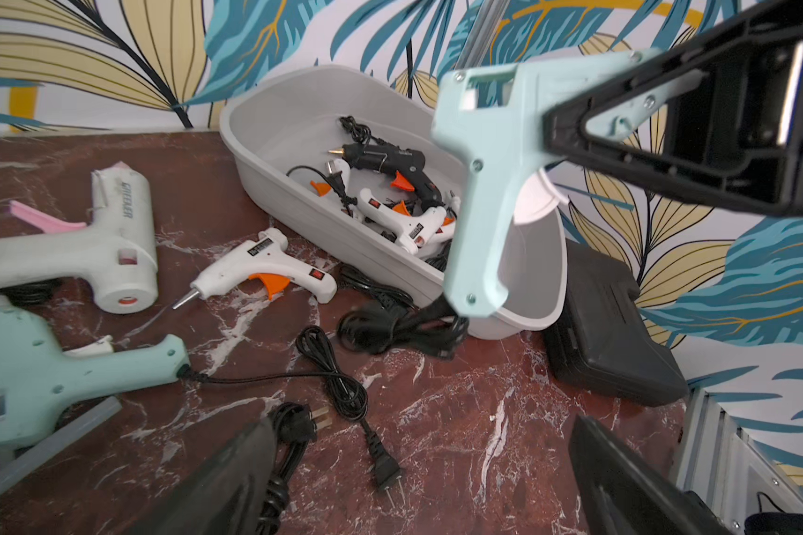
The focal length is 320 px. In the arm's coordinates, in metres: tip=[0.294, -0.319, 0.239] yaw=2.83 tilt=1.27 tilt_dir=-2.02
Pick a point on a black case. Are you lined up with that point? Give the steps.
Black case: at (609, 328)
Going straight down, the gripper lands at: (299, 522)
Error right in the image: about 0.358 m
Error up in the image: about 0.207 m
Image right, in the arm's axes = (cos(yaw), sin(yaw)) = (cos(2.83), sin(2.83)) = (-0.952, 0.307)
Image up, in the arm's axes = (-sin(yaw), cos(yaw)) = (-0.307, -0.952)
Move = error right * image right + error up * image up = 0.358 * (-0.952, 0.307) + 0.207 * (-0.307, -0.952) = (-0.404, -0.087) m
New position = tip + move = (0.294, -0.319) + (-0.404, -0.087) = (-0.110, -0.406) m
Distance to move = sqrt((-0.404)^2 + (-0.087)^2) = 0.413 m
Lined up (within 0.02 m)? 0.413 >= 0.02, so no
